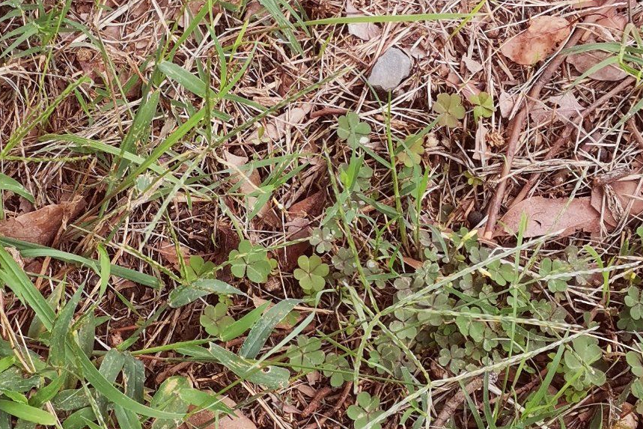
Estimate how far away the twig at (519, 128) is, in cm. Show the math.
Edge pixels: (559, 45), (483, 241)
True size ≈ 13.1 cm
Apparent size = sqrt((559 - 483)^2 + (241 - 45)^2) = 210 px
Focal length ≈ 1530 px
Distance from the camera = focal length * true size / apparent size = 1530 * 13.1 / 210 = 95.4 cm
